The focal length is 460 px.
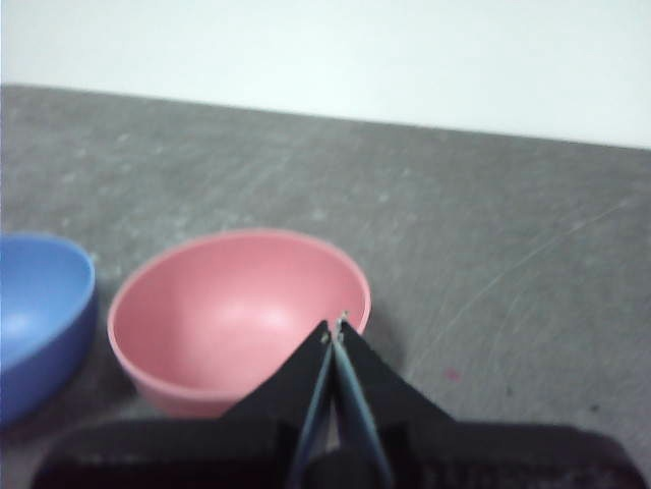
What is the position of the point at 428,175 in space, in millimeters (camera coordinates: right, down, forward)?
(124, -88, 601)

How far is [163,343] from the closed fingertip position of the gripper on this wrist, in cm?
20.2

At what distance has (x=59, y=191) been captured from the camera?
0.536 m

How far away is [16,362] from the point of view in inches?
9.02

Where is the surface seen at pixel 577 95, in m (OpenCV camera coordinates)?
(0.369, -0.224, 0.698)

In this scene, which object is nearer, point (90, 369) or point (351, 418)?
point (351, 418)

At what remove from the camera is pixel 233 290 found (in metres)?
0.343

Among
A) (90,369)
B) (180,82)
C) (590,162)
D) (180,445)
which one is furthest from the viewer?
(180,82)

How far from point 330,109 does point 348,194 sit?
0.300 m

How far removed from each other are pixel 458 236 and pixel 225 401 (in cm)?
32.7

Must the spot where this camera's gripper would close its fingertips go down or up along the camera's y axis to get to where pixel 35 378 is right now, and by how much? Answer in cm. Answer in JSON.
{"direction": "down", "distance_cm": 4.6}

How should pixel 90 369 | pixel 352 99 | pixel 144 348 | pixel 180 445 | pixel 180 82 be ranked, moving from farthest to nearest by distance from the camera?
pixel 180 82, pixel 352 99, pixel 90 369, pixel 144 348, pixel 180 445

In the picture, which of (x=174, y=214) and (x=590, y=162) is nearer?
(x=174, y=214)

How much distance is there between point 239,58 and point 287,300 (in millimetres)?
583

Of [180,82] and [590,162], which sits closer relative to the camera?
[590,162]

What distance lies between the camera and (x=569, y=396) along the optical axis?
310 millimetres

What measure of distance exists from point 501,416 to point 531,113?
572 millimetres

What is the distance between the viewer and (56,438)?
0.273m

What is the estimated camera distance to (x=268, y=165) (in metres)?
0.617

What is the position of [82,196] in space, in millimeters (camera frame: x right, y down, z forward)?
(-287, -54, 528)

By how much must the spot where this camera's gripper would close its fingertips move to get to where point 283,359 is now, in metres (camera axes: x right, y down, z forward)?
(-0.036, 0.057, 0.194)

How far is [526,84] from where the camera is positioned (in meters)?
0.706

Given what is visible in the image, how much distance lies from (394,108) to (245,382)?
58.4cm

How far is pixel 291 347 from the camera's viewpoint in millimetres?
334

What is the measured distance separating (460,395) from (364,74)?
1.919ft

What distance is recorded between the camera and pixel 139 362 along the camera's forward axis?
0.865 ft

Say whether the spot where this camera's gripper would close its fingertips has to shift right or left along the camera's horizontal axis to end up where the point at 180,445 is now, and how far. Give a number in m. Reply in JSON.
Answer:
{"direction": "left", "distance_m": 0.018}
